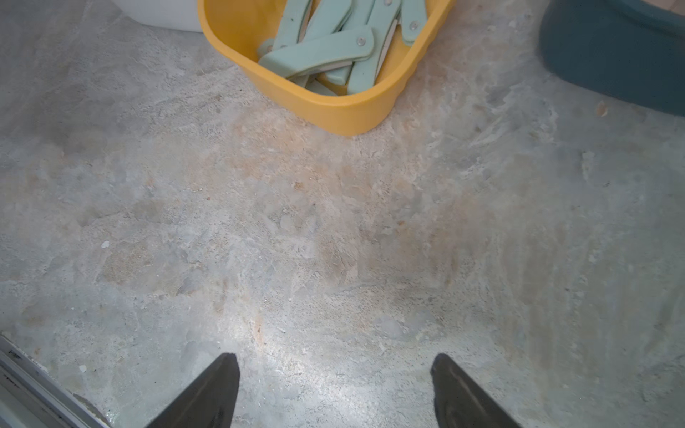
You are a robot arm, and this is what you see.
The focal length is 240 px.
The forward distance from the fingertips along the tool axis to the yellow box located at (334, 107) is 10.4 cm.
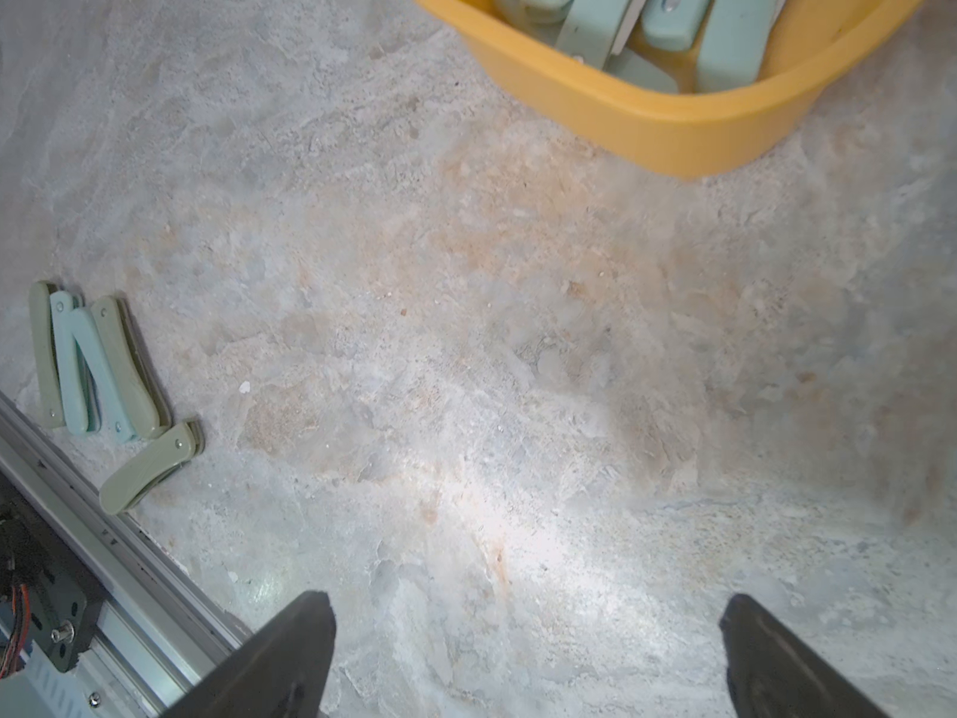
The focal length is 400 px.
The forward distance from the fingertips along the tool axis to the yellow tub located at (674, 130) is 6.0 cm.
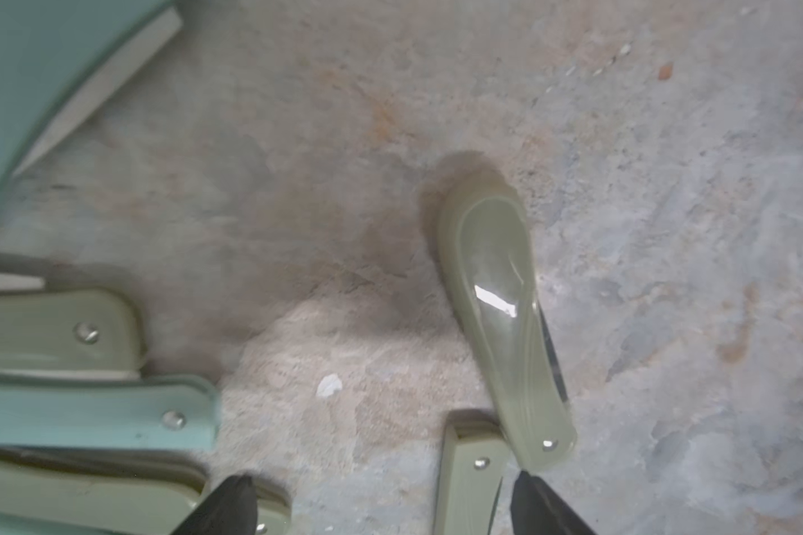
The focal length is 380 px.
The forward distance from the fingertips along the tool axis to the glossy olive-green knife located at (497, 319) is 2.7 cm.
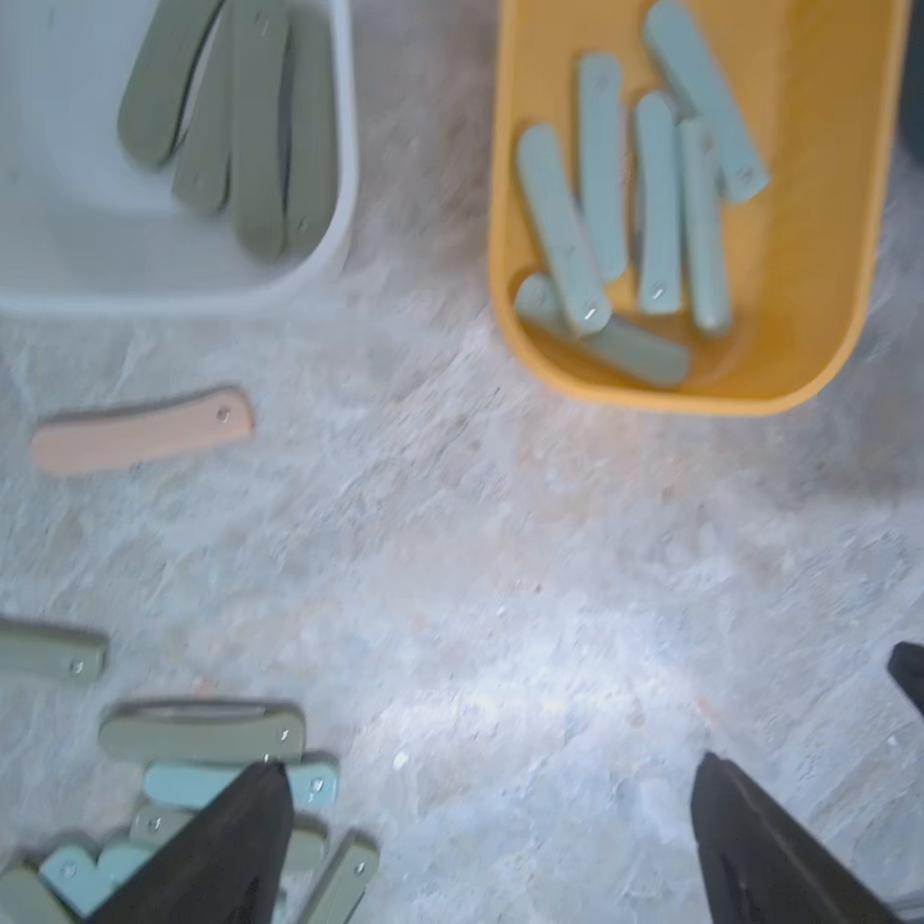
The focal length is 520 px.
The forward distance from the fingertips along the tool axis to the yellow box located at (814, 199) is 21.1 cm.
